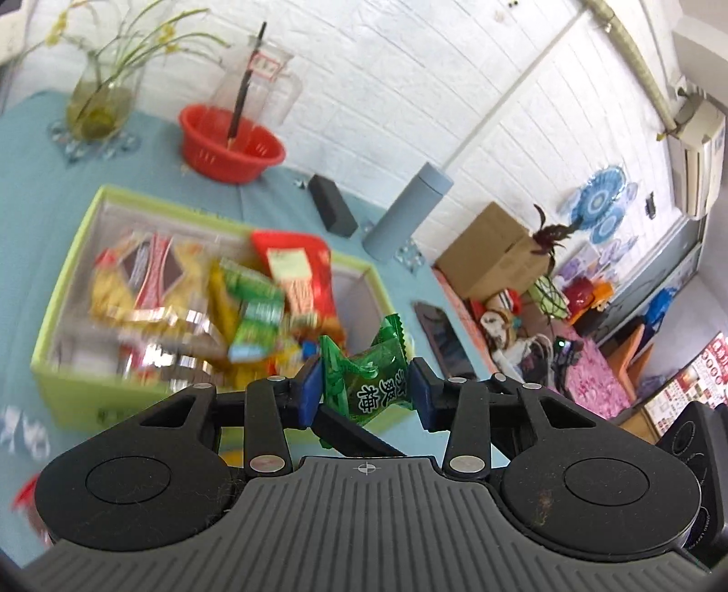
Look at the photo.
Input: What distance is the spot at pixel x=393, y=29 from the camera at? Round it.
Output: Maybe 48 centimetres.
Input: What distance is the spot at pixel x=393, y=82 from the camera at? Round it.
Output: Maybe 57 centimetres.
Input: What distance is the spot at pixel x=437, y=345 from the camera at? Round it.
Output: Maybe 50 centimetres.
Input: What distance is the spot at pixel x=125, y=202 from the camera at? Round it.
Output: Maybe 21 centimetres.
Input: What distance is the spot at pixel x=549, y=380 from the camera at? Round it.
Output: Maybe 80 centimetres.
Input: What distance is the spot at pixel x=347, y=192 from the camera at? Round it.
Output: Maybe 73 centimetres.
